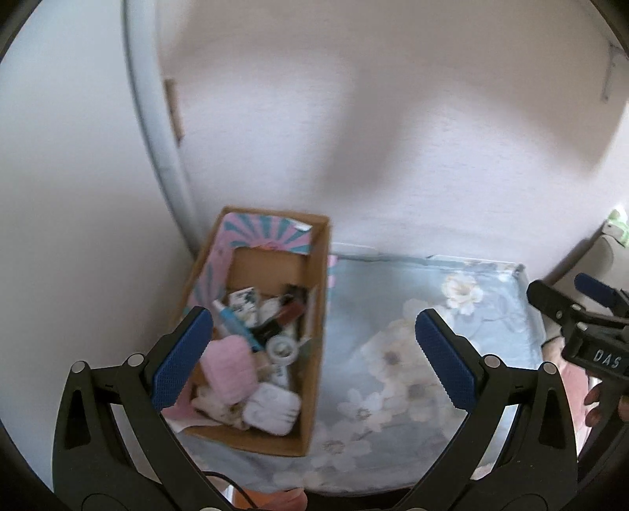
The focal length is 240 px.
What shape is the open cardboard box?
Rectangular
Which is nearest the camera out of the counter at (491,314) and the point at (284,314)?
The point at (284,314) is nearer the lens.
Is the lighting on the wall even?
No, it has bright and shadowed areas
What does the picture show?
A two-jawed gripper with dark blue pads is held over a floral-covered surface, where an open cardboard box holds assorted small items against a white wall.
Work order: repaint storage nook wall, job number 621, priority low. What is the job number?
621
